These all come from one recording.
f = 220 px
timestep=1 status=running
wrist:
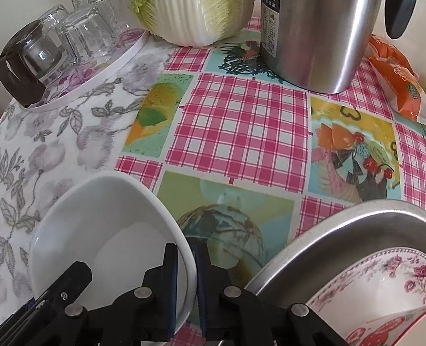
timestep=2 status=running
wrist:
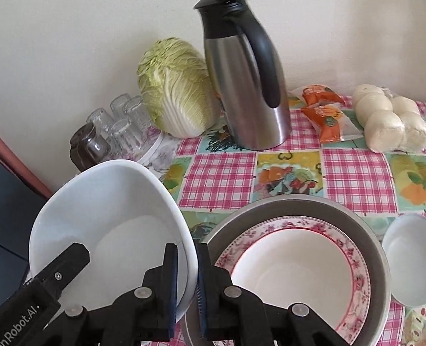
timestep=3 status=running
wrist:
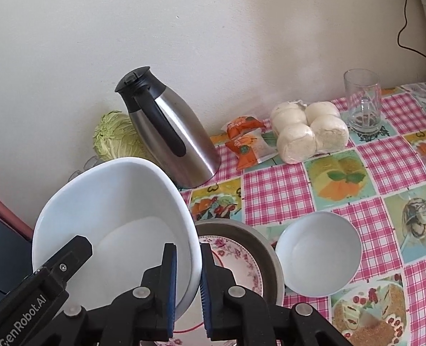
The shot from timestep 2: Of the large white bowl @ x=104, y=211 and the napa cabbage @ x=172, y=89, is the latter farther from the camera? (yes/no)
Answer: yes
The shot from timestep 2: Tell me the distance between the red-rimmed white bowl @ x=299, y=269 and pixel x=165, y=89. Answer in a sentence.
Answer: The segment joining the red-rimmed white bowl @ x=299, y=269 and pixel x=165, y=89 has a length of 33.9 centimeters.
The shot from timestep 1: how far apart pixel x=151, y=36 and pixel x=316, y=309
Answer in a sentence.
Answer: Going straight from pixel x=151, y=36 to pixel x=316, y=309 covers 38.3 centimeters.
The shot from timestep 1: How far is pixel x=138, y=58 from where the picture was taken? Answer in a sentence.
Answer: Looking through the camera, pixel x=138, y=58 is about 26.6 centimeters away.
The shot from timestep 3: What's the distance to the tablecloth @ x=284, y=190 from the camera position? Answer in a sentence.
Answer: The distance from the camera to the tablecloth @ x=284, y=190 is 38.0 centimeters.
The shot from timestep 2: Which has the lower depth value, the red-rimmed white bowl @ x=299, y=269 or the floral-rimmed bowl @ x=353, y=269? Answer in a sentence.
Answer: Between the red-rimmed white bowl @ x=299, y=269 and the floral-rimmed bowl @ x=353, y=269, the one that comes first in depth is the floral-rimmed bowl.
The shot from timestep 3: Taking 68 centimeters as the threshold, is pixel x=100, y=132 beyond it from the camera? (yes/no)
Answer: no
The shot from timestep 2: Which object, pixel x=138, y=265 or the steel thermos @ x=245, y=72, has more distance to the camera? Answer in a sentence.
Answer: Given pixel x=138, y=265 and the steel thermos @ x=245, y=72, the farther one from the lens is the steel thermos @ x=245, y=72.
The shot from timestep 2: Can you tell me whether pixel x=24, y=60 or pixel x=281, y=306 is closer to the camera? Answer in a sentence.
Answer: Of pixel x=24, y=60 and pixel x=281, y=306, the one in front from the camera's view is pixel x=281, y=306.
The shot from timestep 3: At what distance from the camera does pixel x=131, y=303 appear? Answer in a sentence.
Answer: The camera sees pixel x=131, y=303 at a depth of 6.3 centimeters.
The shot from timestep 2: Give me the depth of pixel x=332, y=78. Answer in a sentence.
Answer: The depth of pixel x=332, y=78 is 44.6 centimeters.
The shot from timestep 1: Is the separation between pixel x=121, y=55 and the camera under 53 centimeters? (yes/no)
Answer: yes
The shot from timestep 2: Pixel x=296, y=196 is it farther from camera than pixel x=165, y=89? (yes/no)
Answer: no
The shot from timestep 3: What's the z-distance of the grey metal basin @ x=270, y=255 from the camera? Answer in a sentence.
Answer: From where the picture was taken, the grey metal basin @ x=270, y=255 is about 25.2 centimeters away.
